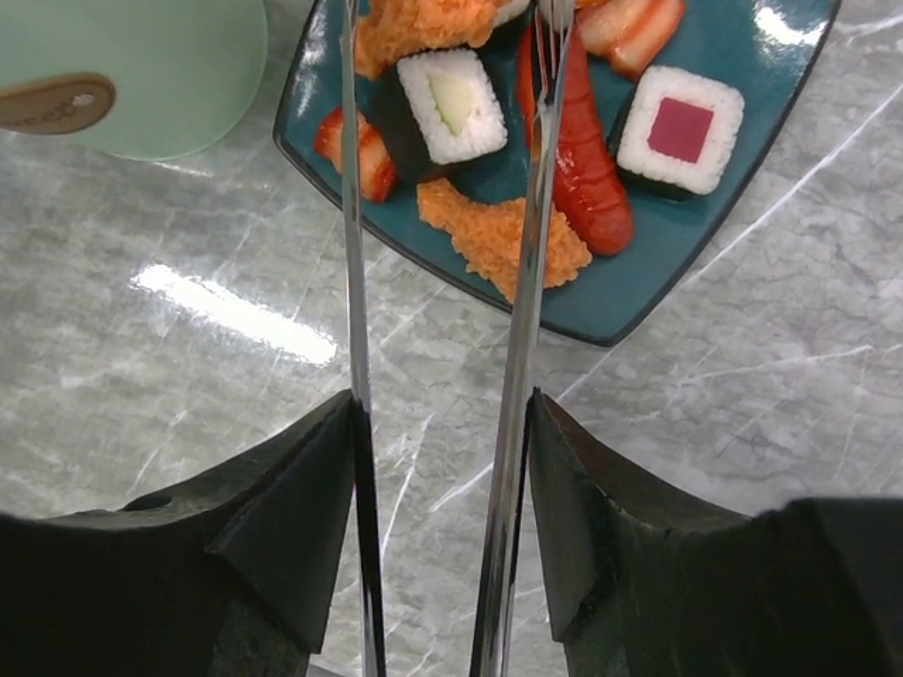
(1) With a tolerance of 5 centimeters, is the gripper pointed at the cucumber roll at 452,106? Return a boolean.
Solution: True
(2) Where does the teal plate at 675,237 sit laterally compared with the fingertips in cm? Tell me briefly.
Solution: Estimate: 9.5 centimeters right.
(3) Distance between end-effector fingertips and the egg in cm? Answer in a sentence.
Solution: This image doesn't seem to have an egg in it.
